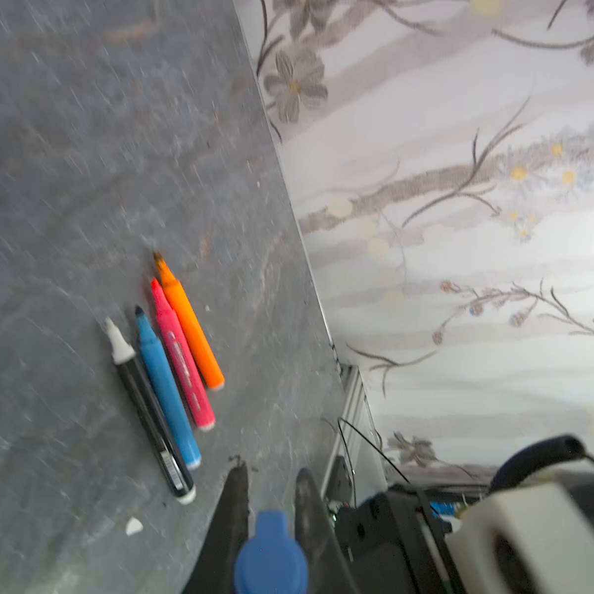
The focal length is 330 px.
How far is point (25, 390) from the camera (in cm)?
17.3
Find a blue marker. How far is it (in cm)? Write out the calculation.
Position in the image: (150, 347)
Endpoints: (137, 306), (193, 469)
Span in pixels = √((193 - 137)² + (469 - 306)²) = 172 px
True span ≈ 12.1 cm
Depth = focal length × true span / span in pixels = 330 × 12.1 / 172 = 23.2 cm
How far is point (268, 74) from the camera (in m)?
0.561
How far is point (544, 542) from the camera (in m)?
0.087
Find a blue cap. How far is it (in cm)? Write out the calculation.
Position in the image: (272, 564)
Endpoints: (239, 552), (302, 552)
Span in pixels = 302 - 239 = 63 px
True span ≈ 1.2 cm
Depth = focal length × true span / span in pixels = 330 × 1.2 / 63 = 6.3 cm
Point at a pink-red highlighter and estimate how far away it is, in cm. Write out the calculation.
Position in the image: (180, 355)
Endpoints: (152, 278), (208, 430)
Span in pixels = √((208 - 152)² + (430 - 278)²) = 162 px
True span ≈ 12.2 cm
Depth = focal length × true span / span in pixels = 330 × 12.2 / 162 = 24.9 cm
